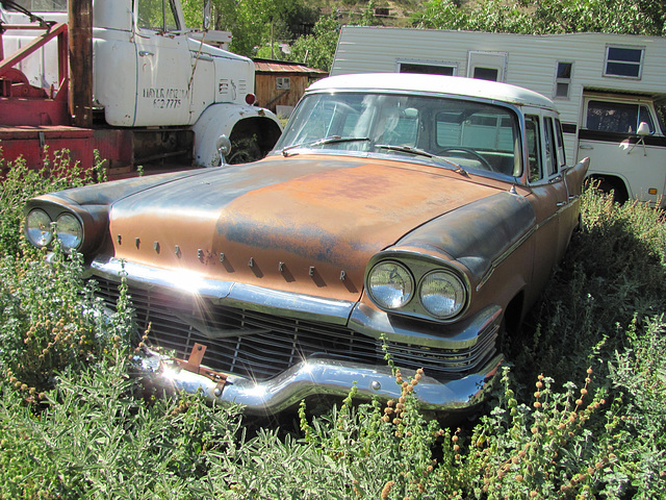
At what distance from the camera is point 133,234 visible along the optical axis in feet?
9.07

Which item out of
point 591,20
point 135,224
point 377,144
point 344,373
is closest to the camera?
point 344,373

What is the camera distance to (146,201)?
287 cm

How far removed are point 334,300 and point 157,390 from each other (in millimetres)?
878

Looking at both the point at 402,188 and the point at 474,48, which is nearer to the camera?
the point at 402,188

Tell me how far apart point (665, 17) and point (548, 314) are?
14477 mm

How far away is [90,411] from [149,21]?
5.29 m

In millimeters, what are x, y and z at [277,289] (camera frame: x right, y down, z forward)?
(-230, 161, 2416)

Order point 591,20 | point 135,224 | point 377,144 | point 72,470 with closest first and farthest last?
point 72,470 → point 135,224 → point 377,144 → point 591,20

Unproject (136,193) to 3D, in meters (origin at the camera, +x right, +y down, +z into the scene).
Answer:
(-1.05, -0.30, 3.12)

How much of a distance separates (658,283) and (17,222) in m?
4.68

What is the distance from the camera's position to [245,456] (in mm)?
2240

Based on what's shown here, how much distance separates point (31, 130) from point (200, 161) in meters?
2.18

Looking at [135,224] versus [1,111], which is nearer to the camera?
[135,224]

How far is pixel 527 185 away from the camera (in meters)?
3.43

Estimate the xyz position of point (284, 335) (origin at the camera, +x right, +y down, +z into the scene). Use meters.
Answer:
(-0.21, 0.37, 2.53)

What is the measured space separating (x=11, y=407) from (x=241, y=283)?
0.98 meters

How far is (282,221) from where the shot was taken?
8.16 ft

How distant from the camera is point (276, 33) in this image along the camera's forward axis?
157 ft

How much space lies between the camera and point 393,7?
79.7 m

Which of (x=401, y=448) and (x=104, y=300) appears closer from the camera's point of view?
(x=401, y=448)

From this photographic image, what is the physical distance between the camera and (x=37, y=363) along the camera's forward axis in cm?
257

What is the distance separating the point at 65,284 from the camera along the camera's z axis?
105 inches
